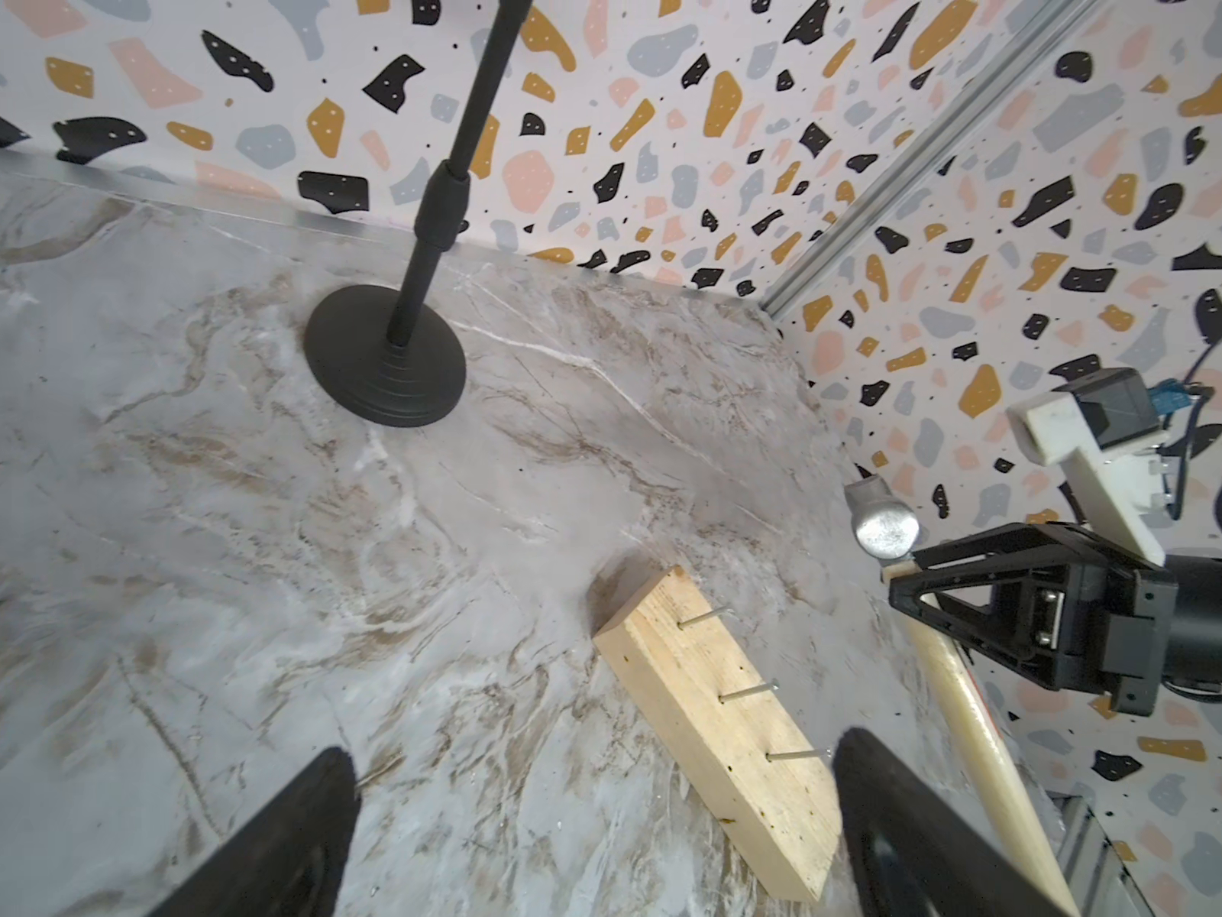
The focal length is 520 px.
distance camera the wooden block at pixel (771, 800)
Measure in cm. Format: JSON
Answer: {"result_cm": 33.2}
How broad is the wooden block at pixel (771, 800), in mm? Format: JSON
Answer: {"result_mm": 83}
